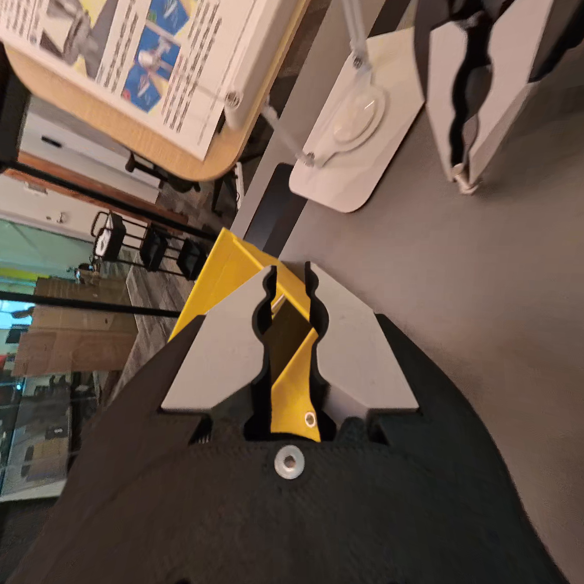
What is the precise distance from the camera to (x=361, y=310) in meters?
0.097

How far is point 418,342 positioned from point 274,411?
0.219m

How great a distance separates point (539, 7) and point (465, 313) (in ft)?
0.623

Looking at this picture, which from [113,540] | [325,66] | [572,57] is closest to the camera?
[113,540]

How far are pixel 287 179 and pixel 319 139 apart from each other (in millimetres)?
78

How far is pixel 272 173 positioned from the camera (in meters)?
0.454

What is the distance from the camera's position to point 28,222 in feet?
9.389

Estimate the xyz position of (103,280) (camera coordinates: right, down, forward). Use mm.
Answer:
(-2737, -162, 3565)

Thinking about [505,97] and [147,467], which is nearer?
[147,467]

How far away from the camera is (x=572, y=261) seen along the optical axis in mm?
177

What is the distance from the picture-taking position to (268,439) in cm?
31.9

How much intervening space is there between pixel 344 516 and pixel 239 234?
0.494 m

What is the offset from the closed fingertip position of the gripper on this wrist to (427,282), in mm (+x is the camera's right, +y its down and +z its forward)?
(133, 6, 89)

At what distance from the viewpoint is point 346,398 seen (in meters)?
0.065

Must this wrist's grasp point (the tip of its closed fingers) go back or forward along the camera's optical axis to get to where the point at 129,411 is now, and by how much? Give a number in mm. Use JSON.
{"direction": "back", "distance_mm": 90}

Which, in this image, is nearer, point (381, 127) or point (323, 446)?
point (323, 446)

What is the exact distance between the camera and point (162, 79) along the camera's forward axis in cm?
21.6

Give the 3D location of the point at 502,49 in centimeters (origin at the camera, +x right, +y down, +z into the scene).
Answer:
(12.4, -14.3, 14.4)

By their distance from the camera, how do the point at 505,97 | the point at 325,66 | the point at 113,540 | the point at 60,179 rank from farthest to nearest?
the point at 60,179
the point at 325,66
the point at 505,97
the point at 113,540

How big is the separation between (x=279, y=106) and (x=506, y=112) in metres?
2.025

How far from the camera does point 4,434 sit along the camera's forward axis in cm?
339.4

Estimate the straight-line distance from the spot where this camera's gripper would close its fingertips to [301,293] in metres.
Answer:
0.120

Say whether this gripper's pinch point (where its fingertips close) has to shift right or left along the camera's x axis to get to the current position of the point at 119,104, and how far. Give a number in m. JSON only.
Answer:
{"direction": "left", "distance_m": 0.158}

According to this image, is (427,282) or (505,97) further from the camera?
(427,282)

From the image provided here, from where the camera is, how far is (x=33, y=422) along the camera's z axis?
11.736 ft

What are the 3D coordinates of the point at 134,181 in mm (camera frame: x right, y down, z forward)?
(-2075, -1462, 3230)

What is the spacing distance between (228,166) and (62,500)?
9.57 inches
